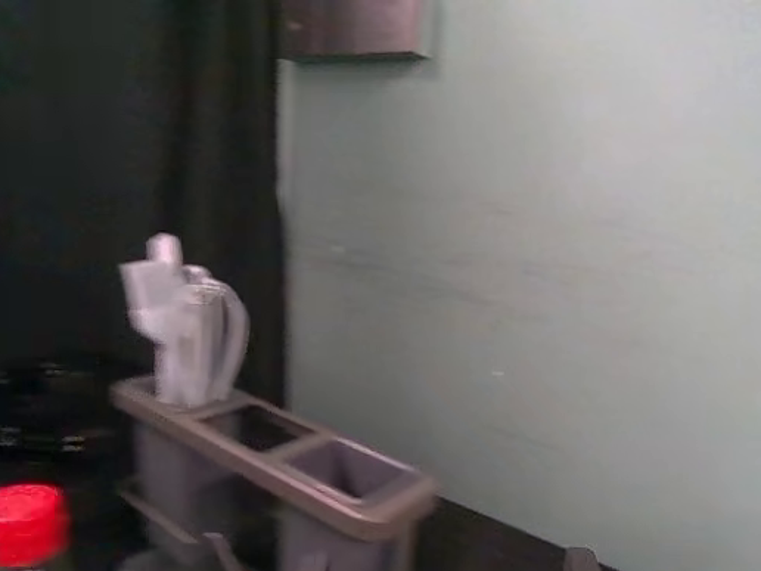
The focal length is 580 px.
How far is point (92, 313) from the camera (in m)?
0.903
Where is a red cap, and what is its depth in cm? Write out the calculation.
Location: (19, 520)
Endpoints: (12, 485), (25, 565)
Size in pixels = √((25 - 12)² + (565 - 485)²) = 81 px
True size ≈ 3.5 cm
Depth = focal length × true size / size in pixels = 580 × 3.5 / 81 = 25.1 cm
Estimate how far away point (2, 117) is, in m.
0.746
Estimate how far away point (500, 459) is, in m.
0.903
